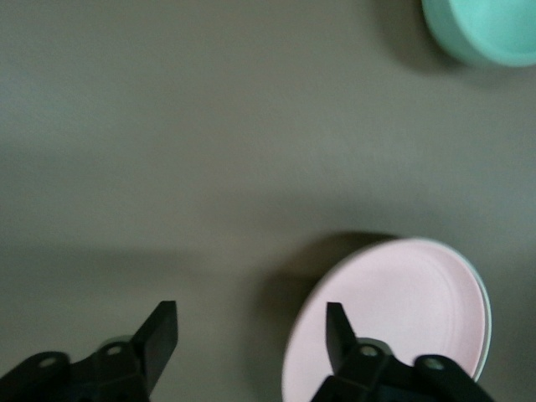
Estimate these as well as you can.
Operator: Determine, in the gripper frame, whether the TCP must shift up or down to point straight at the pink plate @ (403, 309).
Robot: down
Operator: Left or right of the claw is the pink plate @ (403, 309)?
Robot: right
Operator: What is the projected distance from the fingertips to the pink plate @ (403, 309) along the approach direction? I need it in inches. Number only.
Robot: 4.5
